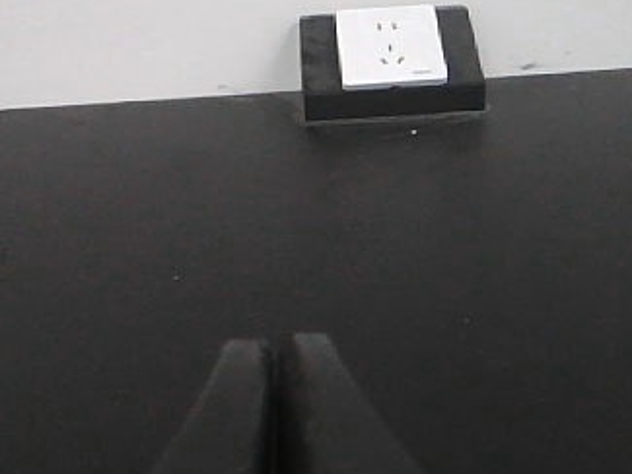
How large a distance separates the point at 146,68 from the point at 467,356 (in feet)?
1.599

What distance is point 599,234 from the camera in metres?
0.577

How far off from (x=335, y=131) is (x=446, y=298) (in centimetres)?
27.3

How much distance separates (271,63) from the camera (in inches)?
33.49

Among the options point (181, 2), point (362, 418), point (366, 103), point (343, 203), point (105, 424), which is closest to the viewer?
point (362, 418)

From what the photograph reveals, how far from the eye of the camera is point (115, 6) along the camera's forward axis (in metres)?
0.821

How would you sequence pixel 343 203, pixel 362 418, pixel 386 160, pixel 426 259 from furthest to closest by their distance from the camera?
pixel 386 160 → pixel 343 203 → pixel 426 259 → pixel 362 418

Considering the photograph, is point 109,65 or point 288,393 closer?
point 288,393

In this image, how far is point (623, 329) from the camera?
483 mm

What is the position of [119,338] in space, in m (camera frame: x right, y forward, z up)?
(-0.101, 0.497, -0.052)

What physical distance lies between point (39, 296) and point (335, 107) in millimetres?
320

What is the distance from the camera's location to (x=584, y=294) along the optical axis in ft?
1.688

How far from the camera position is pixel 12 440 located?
427 mm

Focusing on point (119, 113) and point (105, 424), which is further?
point (119, 113)

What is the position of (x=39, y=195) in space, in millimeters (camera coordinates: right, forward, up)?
(-196, 675, 30)

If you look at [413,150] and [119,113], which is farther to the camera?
[119,113]

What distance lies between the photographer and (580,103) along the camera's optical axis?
2.575ft

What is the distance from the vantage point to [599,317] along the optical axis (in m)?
0.494

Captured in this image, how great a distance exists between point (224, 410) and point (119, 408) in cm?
36.1

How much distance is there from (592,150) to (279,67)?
0.294 meters

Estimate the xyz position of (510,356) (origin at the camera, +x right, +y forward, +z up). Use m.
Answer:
(0.092, 0.467, -0.056)

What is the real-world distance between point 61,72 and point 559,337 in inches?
21.30

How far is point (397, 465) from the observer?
89 mm
